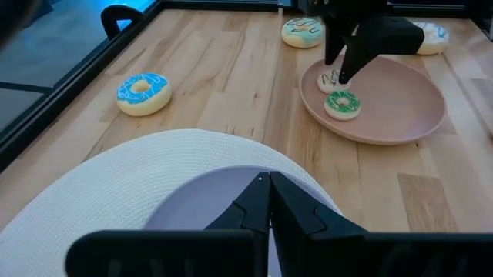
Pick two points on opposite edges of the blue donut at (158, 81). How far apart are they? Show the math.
Real size ≈ 7.3 cm
Edge pixels: (117, 100), (160, 76)
Size in the image = √((160 - 117)² + (100 - 76)²) = 49 px
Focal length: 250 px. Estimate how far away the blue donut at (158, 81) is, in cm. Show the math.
Depth = focal length × real size / size in the image = 250 × 7.3 / 49 = 37.2 cm
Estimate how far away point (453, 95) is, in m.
0.379
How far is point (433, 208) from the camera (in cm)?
26.2
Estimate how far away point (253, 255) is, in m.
0.036
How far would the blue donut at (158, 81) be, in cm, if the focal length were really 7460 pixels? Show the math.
Depth = focal length × real size / size in the image = 7460 × 7.3 / 49 = 1111.4 cm
